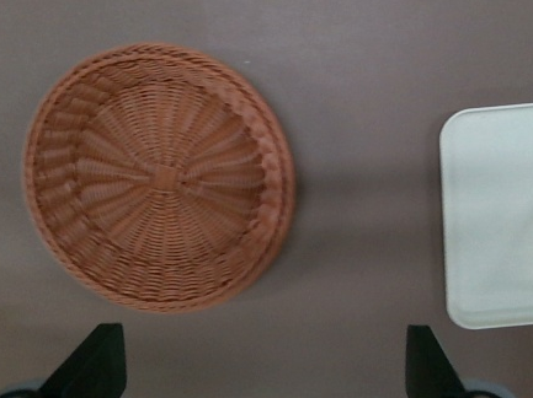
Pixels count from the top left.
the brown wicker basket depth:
545 millimeters
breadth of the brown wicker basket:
289 millimeters
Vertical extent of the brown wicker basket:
58 millimeters
